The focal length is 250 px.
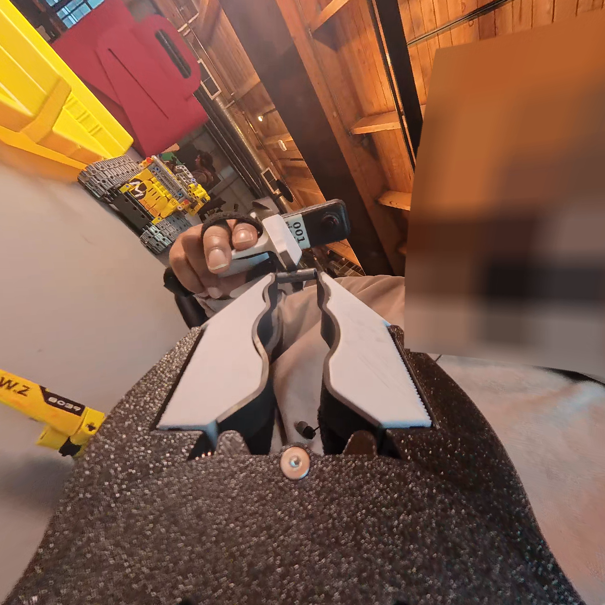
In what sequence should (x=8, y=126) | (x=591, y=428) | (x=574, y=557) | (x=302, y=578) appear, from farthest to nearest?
(x=8, y=126)
(x=591, y=428)
(x=574, y=557)
(x=302, y=578)

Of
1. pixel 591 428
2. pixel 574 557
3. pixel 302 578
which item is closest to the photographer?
pixel 302 578

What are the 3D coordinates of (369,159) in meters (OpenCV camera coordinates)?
(1.100, -2.337, 4.152)

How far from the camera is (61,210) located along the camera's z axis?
291mm

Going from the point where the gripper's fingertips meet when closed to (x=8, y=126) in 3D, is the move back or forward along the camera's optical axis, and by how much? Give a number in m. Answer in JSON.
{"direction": "forward", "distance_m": 0.106}

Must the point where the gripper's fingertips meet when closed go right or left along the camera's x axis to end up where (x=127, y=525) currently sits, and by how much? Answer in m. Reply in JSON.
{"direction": "left", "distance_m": 0.030}

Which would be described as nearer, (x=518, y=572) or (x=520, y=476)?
(x=518, y=572)

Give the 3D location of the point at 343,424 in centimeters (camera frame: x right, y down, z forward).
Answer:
(1.2, 3.5, 7.2)

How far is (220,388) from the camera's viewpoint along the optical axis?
0.235 ft

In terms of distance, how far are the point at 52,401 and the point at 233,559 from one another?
4.85 inches

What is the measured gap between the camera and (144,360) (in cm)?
22.2

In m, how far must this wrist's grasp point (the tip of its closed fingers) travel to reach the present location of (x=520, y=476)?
0.227

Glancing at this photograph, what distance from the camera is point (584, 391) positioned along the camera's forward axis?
0.231 metres

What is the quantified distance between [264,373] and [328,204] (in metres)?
0.240

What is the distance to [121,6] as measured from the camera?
2.272 ft

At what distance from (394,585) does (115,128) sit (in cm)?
65.0

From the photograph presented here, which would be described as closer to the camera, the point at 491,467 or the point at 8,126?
the point at 491,467

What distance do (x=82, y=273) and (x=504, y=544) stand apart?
0.316 m

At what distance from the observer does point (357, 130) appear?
3.627 m

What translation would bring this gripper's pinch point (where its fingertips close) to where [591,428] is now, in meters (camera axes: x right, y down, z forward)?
(0.238, 0.118, 0.057)

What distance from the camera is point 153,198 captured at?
1.431 feet

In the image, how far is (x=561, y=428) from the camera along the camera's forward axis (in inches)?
8.36

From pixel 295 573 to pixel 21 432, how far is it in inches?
5.87

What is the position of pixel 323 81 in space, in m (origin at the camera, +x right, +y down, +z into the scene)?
(0.281, -3.011, 3.457)

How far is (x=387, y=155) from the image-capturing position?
392.0cm

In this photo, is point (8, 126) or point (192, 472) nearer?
point (192, 472)

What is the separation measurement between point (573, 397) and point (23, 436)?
1.271ft
